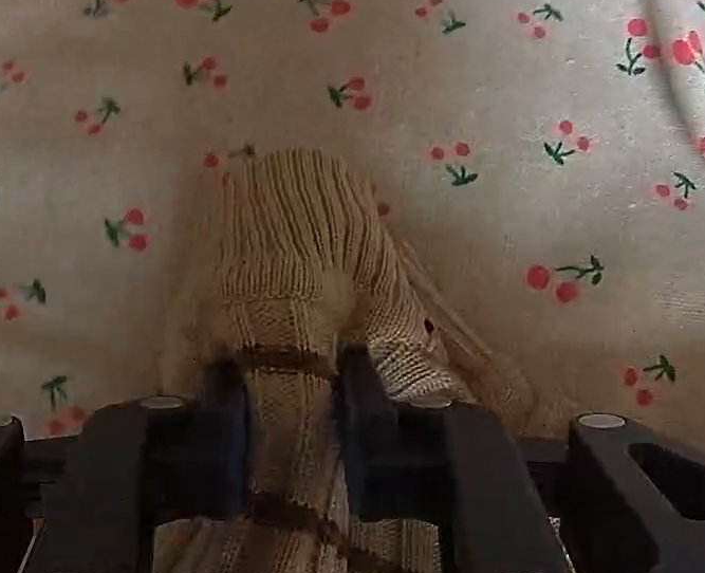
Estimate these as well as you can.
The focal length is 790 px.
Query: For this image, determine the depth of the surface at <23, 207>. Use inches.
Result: 7.5 inches
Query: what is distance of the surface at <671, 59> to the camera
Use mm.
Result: 204 millimetres
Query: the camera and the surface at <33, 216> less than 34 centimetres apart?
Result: Yes
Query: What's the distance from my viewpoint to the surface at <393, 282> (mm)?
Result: 152 millimetres
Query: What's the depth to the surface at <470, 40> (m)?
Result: 0.211 metres
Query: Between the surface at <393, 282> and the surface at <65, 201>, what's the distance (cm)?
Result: 9.3 centimetres
